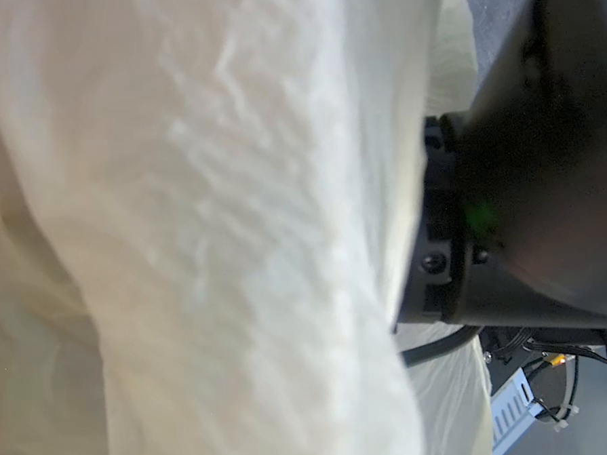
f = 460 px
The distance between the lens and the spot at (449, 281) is 12.9 cm.
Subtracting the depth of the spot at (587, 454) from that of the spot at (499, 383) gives -7.4 cm.
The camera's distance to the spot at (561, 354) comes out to 52.7 cm.
